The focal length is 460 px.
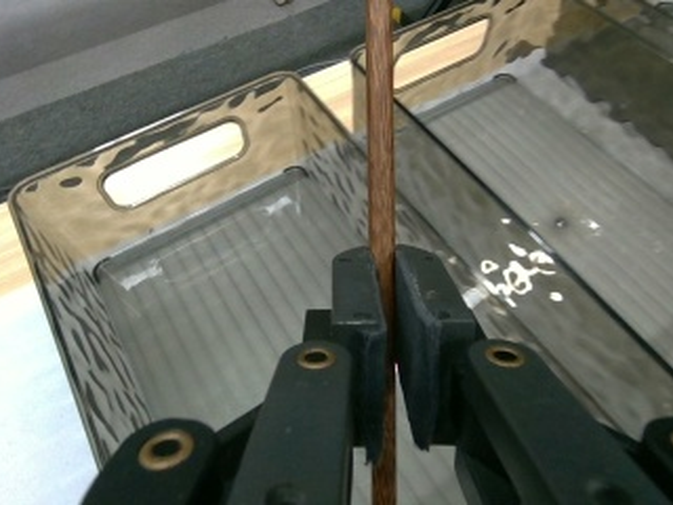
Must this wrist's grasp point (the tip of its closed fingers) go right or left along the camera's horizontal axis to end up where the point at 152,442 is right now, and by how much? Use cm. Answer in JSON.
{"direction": "left", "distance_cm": 3.5}

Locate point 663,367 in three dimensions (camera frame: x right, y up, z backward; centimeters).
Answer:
(11.8, -4.2, -16.2)

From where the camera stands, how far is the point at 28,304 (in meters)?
0.266

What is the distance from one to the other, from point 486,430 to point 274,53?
4.980ft

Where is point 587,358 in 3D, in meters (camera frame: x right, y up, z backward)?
(0.111, -0.047, -0.198)

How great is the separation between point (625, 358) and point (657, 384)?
1.3 cm

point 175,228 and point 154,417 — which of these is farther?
point 175,228

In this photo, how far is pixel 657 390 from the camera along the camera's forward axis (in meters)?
0.169

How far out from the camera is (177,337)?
0.252 meters

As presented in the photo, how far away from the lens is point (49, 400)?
0.775 feet

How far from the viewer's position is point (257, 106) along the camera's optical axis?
10.24 inches

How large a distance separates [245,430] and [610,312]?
0.160 meters

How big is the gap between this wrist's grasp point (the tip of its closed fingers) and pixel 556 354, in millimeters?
146

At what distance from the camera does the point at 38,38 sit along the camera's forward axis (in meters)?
1.373

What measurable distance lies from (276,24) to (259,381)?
4.948ft

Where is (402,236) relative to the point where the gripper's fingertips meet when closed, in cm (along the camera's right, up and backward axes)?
(2.1, 1.5, -11.4)

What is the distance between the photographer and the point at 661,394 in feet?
0.555

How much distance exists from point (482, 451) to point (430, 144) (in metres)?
0.181

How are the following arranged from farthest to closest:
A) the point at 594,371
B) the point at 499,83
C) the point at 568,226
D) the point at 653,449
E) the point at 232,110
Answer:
the point at 499,83 → the point at 568,226 → the point at 232,110 → the point at 594,371 → the point at 653,449

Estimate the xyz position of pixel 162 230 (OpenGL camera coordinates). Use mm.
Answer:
(-109, 14, -288)

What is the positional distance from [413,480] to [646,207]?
0.746 ft

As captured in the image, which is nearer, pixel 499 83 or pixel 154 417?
pixel 154 417

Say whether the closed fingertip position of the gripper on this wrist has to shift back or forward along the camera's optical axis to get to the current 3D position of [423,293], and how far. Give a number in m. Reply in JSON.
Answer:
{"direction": "back", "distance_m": 0.032}

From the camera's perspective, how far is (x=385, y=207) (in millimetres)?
94

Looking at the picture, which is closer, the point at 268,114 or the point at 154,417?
the point at 154,417

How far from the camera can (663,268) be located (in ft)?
0.873

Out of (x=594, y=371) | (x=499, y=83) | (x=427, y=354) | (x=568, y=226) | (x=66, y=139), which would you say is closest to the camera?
(x=427, y=354)
